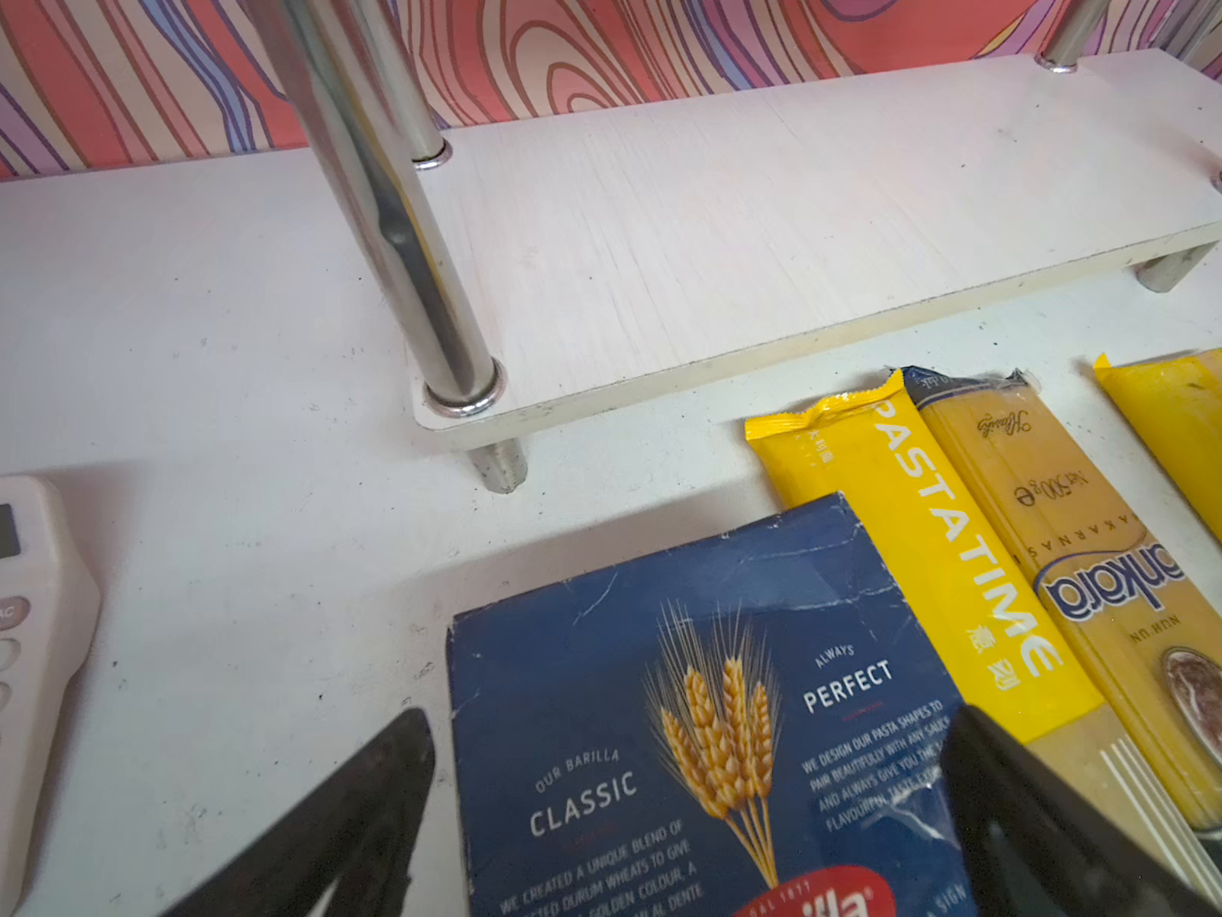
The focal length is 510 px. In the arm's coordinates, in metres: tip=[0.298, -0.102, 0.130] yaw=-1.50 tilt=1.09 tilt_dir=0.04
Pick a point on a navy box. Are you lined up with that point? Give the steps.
Navy box: at (663, 716)
Where the gripper would land if it went straight down: (668, 775)
Error right in the picture ≈ -0.002 m
Error up in the picture ≈ 0.013 m
Picture right, in the arm's axes = (cos(yaw), sin(yaw)) = (cos(-1.50), sin(-1.50)) = (0.071, -0.997)
Picture up, in the arm's axes = (-sin(yaw), cos(yaw)) = (0.997, 0.071)
Move = error right * picture right + error up * picture up = -0.002 * (0.071, -0.997) + 0.013 * (0.997, 0.071) = (0.013, 0.003) m
Target = tip + move = (0.298, -0.102) + (0.013, 0.003) = (0.311, -0.099) m
Distance to move = sqrt(0.013^2 + 0.003^2) = 0.013 m
Lined up (within 0.02 m)? 0.013 < 0.02, so yes
